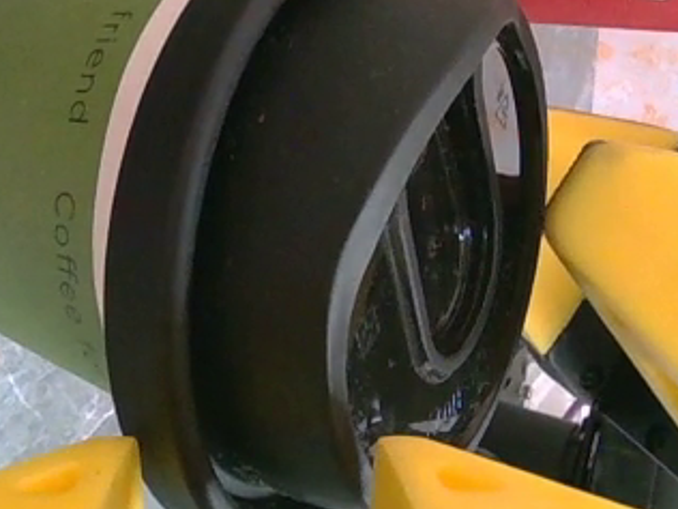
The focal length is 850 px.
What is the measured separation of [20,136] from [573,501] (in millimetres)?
78

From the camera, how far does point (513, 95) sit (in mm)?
136

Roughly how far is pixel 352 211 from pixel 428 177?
38 mm

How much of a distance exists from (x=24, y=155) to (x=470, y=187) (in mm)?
66

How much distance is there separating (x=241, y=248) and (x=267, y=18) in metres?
0.03

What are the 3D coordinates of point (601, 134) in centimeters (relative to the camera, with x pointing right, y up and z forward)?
(5.5, 2.6, 18.3)

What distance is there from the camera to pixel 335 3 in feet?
0.33

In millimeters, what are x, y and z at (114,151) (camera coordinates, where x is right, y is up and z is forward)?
(-26, 12, 96)

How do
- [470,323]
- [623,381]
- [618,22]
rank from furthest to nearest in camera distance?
1. [618,22]
2. [623,381]
3. [470,323]

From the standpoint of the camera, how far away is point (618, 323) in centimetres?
11.3

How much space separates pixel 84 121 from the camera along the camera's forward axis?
3.92 inches

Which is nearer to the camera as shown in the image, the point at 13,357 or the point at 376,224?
the point at 376,224

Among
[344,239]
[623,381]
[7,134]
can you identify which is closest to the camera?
[344,239]

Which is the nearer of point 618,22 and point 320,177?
point 320,177

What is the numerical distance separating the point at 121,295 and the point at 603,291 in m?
0.06

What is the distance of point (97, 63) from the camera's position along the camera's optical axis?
0.332 ft

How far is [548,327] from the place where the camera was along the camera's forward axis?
19.5 centimetres

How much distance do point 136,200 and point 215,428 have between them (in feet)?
0.10

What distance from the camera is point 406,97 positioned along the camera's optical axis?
0.09 metres

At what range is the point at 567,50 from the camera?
0.62 m

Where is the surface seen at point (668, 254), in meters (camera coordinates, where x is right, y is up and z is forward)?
(0.039, 0.000, 0.107)

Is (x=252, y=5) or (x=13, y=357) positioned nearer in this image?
(x=252, y=5)

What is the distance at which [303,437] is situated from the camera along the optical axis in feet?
0.32
